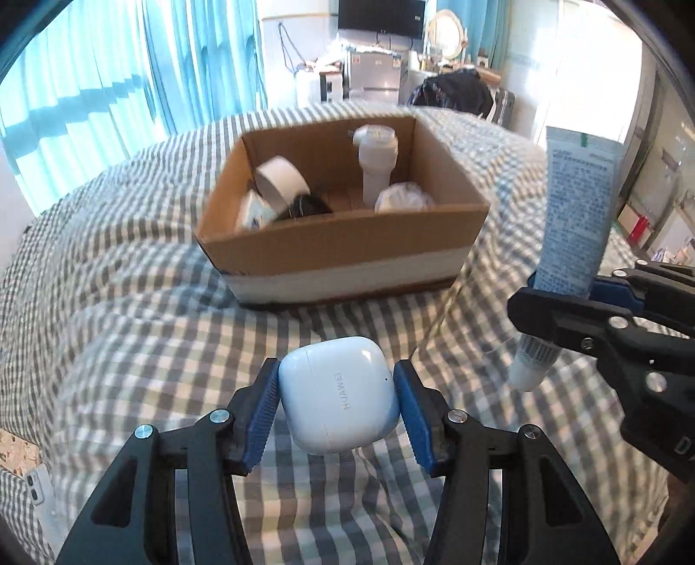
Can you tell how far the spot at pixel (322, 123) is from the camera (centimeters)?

It's about 26.4 centimeters away.

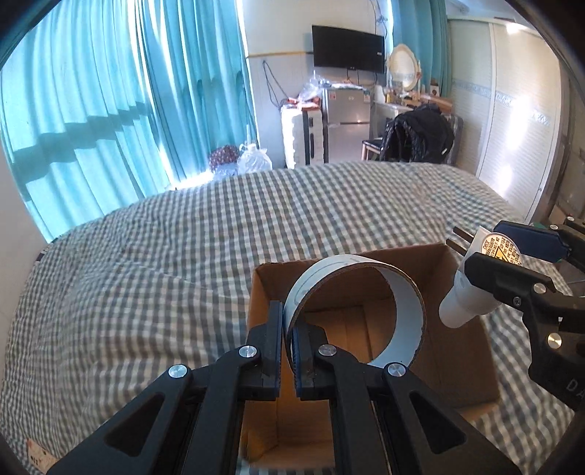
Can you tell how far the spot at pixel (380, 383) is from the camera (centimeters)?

It's about 6.1 centimeters away.

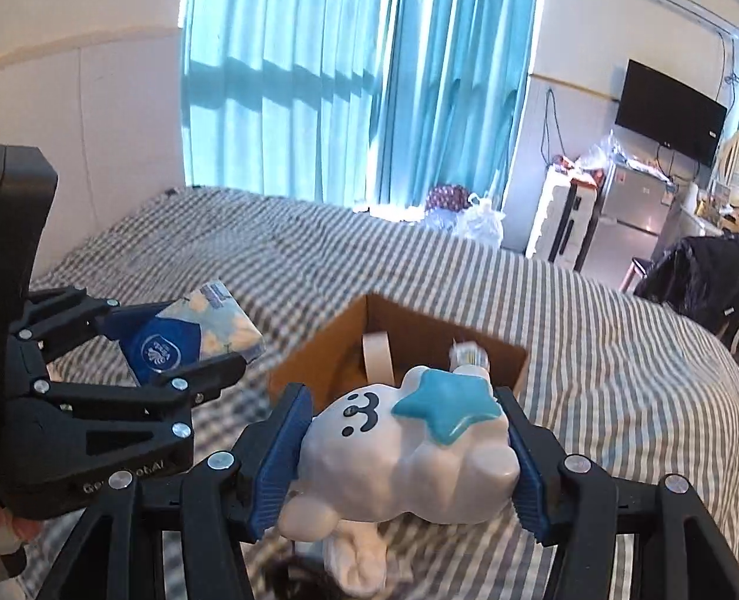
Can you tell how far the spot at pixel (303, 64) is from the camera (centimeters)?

It's about 131.1 centimeters away.

